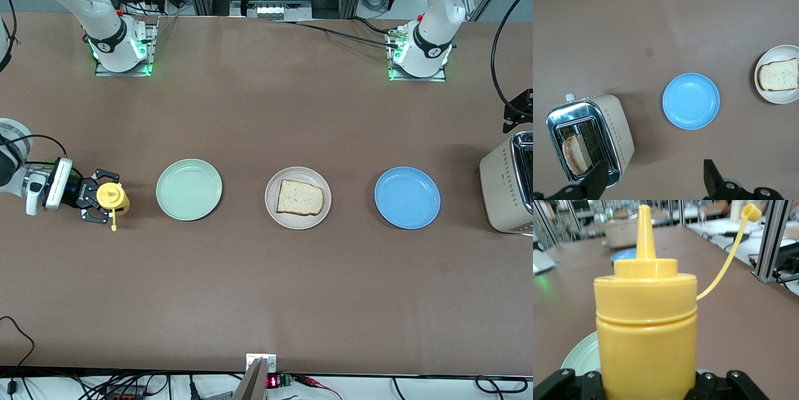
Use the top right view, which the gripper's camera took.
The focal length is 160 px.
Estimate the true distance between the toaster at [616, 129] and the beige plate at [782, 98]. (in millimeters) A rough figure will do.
573

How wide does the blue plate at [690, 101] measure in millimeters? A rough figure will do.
200

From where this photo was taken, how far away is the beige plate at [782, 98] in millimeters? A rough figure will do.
566

